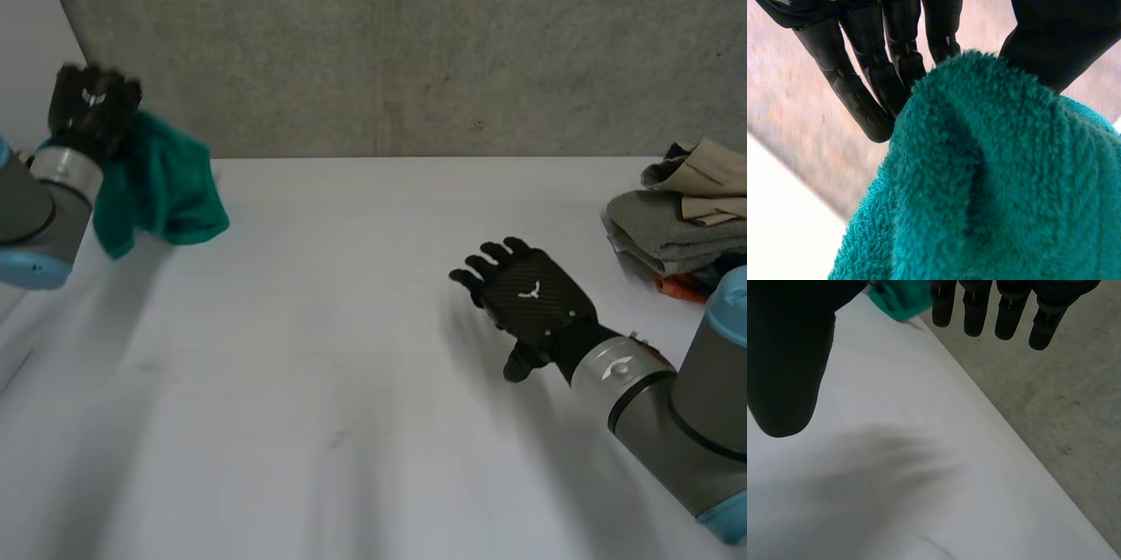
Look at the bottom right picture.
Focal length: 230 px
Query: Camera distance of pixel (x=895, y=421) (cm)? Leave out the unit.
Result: 27.5
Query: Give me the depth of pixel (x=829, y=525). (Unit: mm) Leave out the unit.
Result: 148
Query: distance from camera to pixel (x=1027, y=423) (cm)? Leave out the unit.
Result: 63.4
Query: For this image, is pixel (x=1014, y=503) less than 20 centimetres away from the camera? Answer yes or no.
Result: no
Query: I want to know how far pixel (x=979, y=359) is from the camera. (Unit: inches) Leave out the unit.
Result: 28.5
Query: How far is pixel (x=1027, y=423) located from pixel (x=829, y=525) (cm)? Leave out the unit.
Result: 59.0
